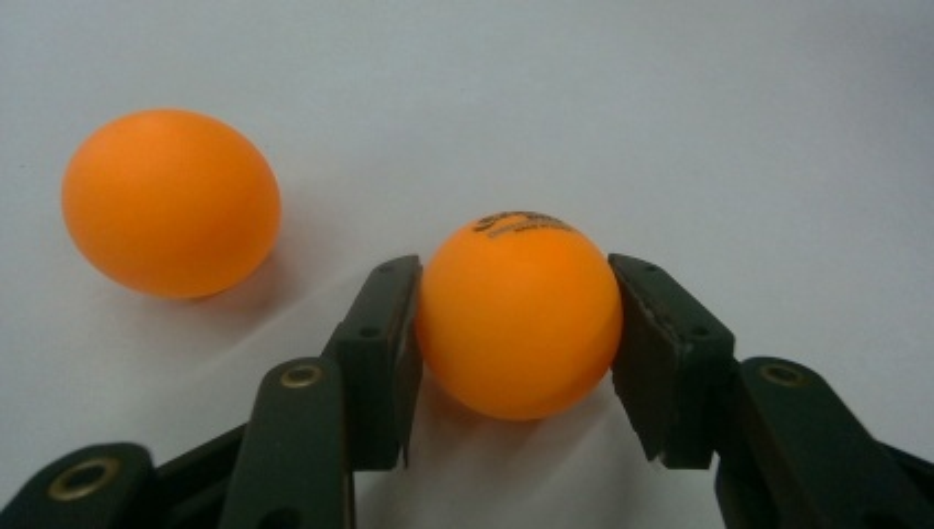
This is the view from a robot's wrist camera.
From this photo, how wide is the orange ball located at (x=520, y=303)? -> 3.2cm
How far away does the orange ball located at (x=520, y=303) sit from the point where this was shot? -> 6.7cm
